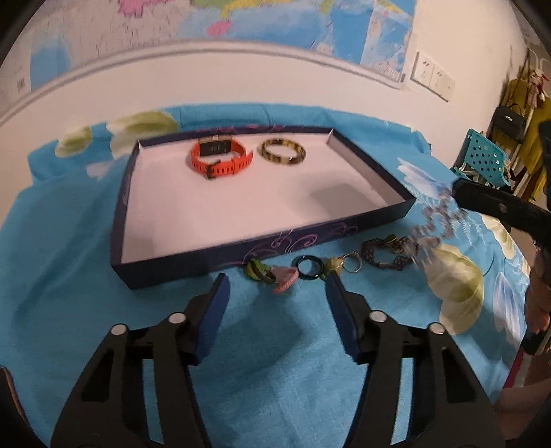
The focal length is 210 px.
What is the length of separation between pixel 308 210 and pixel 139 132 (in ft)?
0.918

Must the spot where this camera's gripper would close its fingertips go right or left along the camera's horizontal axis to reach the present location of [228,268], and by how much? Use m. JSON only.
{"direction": "left", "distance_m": 0.035}

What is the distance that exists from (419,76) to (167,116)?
586 mm

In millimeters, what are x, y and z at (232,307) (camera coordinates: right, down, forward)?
(-29, 56, 130)

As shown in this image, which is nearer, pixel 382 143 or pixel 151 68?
pixel 151 68

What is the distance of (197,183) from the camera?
20.9cm

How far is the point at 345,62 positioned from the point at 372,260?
370 millimetres

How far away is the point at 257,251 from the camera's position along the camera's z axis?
147mm

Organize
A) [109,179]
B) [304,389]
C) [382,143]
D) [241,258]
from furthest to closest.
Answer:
[382,143]
[109,179]
[241,258]
[304,389]

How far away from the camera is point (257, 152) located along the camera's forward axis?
10.64 inches

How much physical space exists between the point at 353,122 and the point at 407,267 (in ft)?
1.097

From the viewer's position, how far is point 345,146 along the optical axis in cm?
30.4

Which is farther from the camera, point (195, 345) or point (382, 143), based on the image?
point (382, 143)

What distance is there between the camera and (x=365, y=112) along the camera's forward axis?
405 mm

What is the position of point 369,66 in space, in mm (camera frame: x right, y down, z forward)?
(193, -324, 322)

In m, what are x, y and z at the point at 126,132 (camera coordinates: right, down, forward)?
(-0.234, -0.139, 0.246)

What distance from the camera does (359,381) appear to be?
3.97 inches

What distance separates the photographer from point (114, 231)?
0.383 ft

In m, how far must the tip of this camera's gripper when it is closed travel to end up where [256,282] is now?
0.023

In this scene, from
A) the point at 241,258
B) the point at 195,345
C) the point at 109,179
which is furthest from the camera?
the point at 109,179

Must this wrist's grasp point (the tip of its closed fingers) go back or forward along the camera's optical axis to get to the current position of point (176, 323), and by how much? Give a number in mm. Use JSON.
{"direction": "back", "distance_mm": 61}

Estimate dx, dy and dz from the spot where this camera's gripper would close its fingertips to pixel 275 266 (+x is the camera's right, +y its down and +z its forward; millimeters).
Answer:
(-1, -2, 24)

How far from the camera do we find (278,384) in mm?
98

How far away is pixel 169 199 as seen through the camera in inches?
7.33

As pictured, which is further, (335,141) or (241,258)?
(335,141)

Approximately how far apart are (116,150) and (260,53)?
279mm

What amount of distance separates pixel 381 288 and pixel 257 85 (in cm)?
34.1
